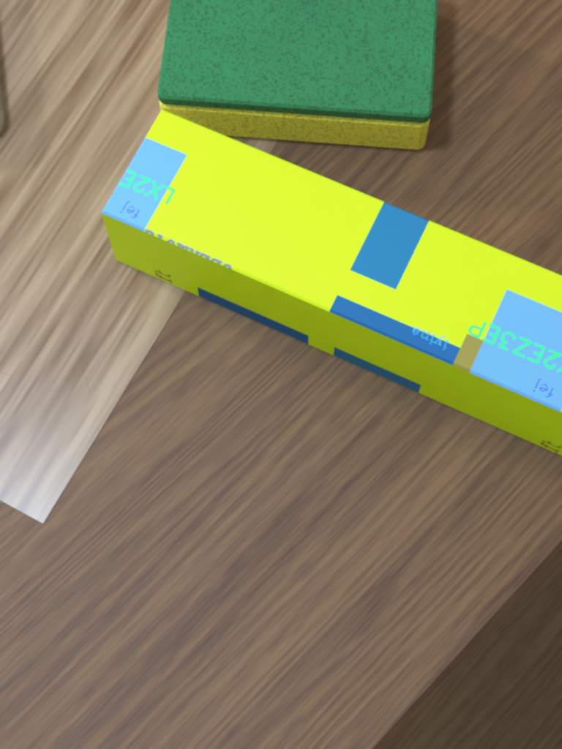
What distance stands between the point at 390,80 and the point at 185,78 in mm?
81

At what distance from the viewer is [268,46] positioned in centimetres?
48.7

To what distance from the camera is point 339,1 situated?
494 millimetres

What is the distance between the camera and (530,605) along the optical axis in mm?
1155

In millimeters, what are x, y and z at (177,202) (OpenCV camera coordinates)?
(-38, -63, 448)

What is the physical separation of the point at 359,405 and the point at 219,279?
2.81 inches

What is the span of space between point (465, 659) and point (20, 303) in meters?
0.771

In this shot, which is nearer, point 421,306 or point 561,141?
point 421,306

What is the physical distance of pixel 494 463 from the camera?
45.6 centimetres

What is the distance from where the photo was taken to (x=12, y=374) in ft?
1.541

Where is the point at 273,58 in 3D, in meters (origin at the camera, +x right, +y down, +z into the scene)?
(-0.003, -0.126, 0.485)

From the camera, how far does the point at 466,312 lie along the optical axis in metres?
0.432

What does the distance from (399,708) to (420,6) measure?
27.4cm

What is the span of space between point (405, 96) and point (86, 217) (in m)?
0.136

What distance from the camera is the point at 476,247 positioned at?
1.446ft

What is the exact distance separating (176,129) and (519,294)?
0.463 ft

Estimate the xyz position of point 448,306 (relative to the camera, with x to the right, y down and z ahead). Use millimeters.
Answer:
(59, -24, 433)

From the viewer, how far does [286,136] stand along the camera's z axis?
499 millimetres

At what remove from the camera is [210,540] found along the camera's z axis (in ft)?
1.467

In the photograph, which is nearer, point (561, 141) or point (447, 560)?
point (447, 560)
